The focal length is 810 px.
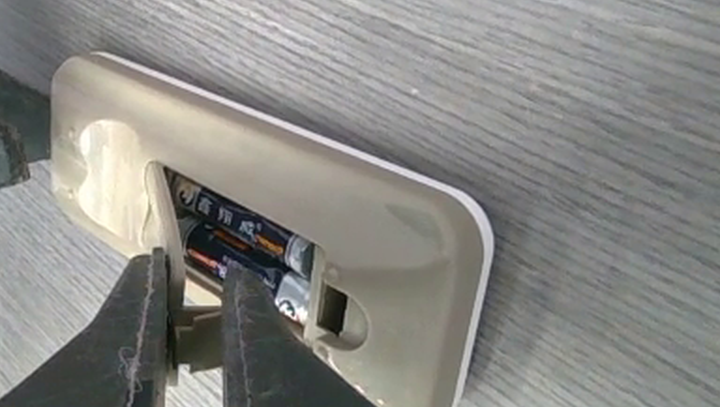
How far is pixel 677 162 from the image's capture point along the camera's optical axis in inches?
5.20

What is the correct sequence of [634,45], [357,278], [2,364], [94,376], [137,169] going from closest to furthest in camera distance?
1. [94,376]
2. [634,45]
3. [357,278]
4. [137,169]
5. [2,364]

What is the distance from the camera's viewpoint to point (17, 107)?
0.753ft

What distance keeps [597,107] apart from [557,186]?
0.015 metres

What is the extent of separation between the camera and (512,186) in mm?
150

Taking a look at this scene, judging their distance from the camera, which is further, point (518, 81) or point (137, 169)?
point (137, 169)

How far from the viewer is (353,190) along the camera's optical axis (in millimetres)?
152

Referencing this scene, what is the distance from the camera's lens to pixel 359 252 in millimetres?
151

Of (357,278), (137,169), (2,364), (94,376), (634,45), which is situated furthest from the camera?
(2,364)

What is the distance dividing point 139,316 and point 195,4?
10.5cm

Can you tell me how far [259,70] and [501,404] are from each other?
0.285ft

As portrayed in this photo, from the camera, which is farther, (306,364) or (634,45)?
(634,45)

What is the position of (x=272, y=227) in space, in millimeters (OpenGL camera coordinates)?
(-18, -5, -163)

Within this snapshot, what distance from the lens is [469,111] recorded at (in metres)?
0.152

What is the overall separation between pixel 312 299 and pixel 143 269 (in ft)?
0.124

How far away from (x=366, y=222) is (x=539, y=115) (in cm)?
3.5

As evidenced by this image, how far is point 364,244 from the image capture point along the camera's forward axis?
151 mm

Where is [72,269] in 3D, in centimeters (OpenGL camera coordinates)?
(-9.6, -2.2, -25.9)

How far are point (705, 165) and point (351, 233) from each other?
5.8 cm

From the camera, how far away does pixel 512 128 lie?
0.484 feet

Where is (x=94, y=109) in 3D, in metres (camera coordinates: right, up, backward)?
(-0.067, 0.024, -0.197)

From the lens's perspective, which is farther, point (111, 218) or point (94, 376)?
point (111, 218)

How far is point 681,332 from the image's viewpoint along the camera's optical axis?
0.137 metres
